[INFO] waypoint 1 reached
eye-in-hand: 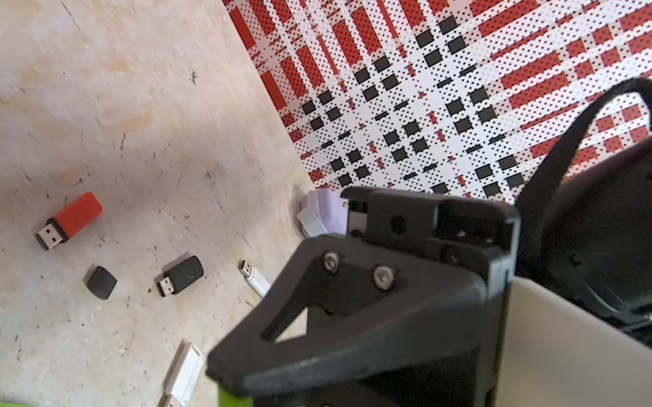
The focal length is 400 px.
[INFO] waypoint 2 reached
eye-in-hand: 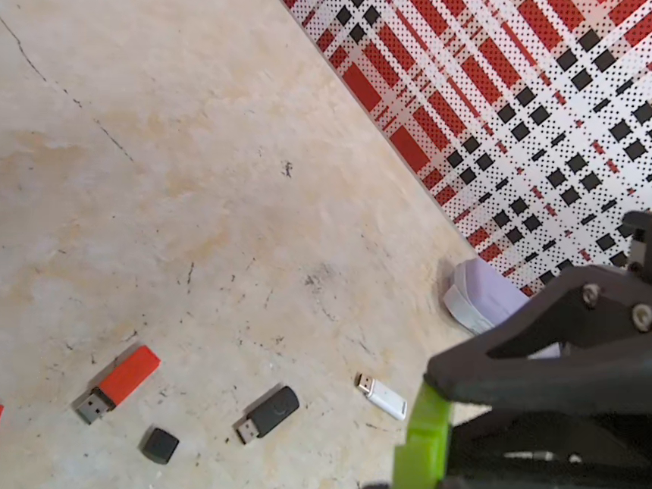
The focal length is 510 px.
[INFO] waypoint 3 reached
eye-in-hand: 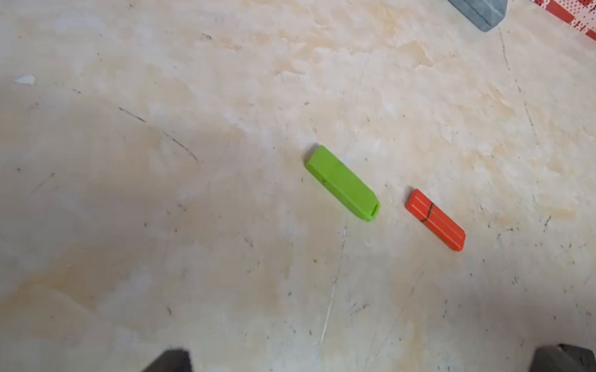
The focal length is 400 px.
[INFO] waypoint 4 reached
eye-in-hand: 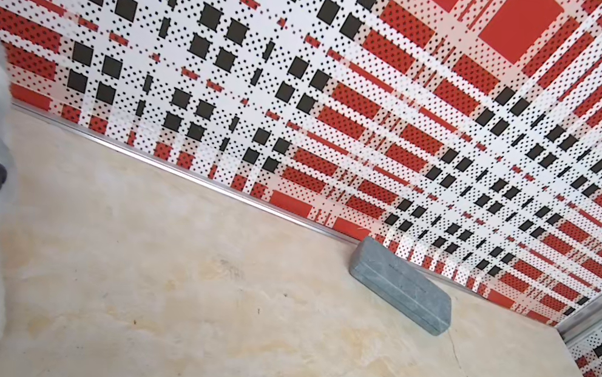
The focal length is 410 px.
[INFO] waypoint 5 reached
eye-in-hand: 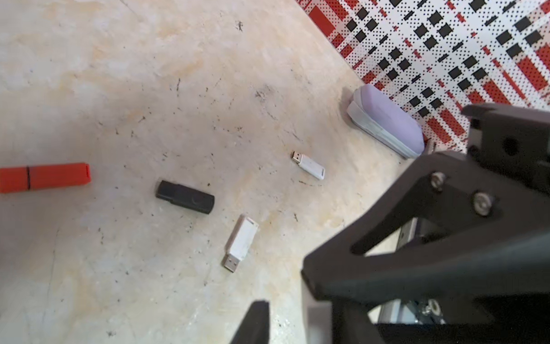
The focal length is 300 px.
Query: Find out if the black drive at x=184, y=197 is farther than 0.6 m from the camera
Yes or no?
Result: no
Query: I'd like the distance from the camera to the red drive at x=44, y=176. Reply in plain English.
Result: The camera is 0.255 m from the red drive at x=44, y=176.
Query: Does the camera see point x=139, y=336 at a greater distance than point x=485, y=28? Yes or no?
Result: no
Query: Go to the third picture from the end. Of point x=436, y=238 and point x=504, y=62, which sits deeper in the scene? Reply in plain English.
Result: I'd go with point x=504, y=62.
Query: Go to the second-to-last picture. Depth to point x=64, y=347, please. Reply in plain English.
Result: Its depth is about 0.311 m.
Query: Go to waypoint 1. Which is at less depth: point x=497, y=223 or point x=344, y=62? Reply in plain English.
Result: The nearer one is point x=497, y=223.
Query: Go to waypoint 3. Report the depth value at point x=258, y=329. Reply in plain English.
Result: 0.227 m.
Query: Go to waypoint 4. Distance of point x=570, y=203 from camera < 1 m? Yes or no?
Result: yes
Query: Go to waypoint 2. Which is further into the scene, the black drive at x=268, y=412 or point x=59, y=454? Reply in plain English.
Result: It's the black drive at x=268, y=412.
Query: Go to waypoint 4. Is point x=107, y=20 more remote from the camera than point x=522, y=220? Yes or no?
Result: no
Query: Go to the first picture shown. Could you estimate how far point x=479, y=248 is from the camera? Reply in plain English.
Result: Point x=479, y=248 sits about 0.141 m away.
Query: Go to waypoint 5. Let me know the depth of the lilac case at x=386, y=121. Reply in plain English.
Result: Somewhere near 0.525 m.
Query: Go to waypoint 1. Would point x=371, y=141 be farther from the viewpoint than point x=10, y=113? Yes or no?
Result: yes
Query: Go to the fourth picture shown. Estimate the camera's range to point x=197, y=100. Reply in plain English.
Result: Its depth is about 0.538 m.
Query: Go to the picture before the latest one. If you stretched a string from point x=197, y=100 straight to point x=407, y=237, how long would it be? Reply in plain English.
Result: It's about 0.400 m.
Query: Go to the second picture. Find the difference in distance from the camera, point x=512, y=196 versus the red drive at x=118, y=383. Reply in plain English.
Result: It's 0.370 m farther away.
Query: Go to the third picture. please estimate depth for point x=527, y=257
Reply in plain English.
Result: Estimated at 0.341 m.
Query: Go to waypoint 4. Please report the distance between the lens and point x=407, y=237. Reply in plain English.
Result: Depth: 0.705 m.
